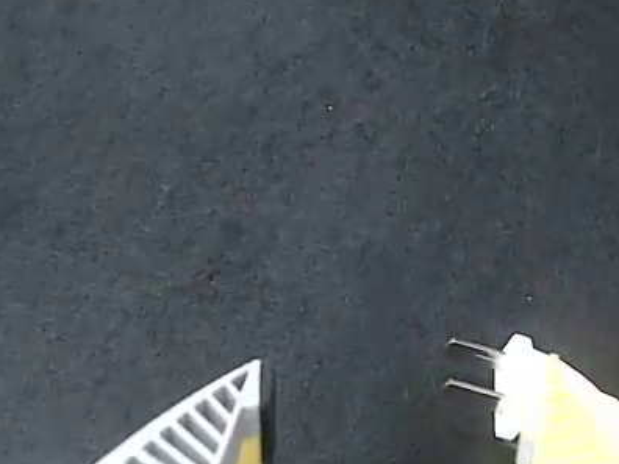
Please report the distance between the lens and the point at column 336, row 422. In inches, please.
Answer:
About 6.9 inches from the camera.
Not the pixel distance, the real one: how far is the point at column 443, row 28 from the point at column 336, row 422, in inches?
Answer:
Approximately 4.5 inches.
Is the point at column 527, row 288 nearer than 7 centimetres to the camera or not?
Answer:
No
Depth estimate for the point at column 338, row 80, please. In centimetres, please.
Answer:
Roughly 20.5 centimetres from the viewpoint.
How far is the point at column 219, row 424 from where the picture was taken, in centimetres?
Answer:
11.1 centimetres, roughly.
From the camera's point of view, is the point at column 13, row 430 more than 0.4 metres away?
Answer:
No
